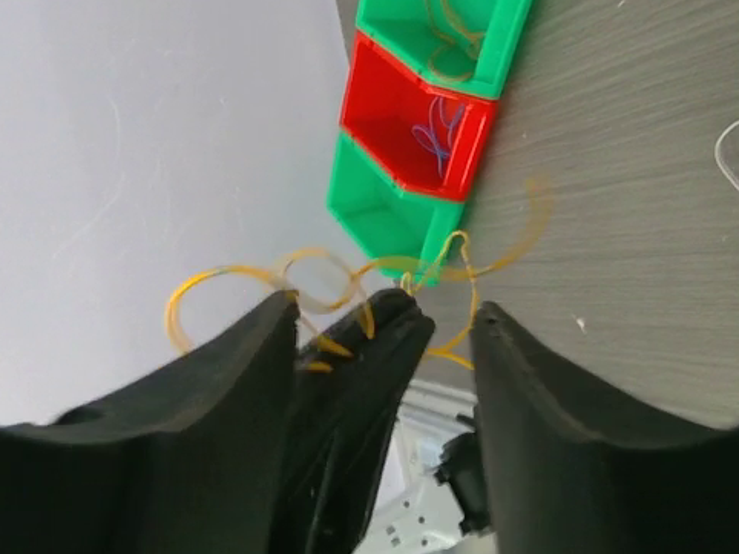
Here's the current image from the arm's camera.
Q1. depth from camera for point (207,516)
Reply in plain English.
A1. The camera is 3.4 inches from point (207,516).

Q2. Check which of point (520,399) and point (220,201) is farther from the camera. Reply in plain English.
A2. point (220,201)

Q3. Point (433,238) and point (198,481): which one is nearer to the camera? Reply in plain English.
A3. Point (198,481) is closest.

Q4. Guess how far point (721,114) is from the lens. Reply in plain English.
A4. 16.1 inches, roughly.

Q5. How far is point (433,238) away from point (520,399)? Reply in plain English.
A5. 22.6 inches or so.

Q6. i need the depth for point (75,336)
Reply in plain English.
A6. Roughly 28.0 inches from the viewpoint.

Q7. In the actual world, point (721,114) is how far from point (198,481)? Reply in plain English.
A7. Roughly 17.7 inches.

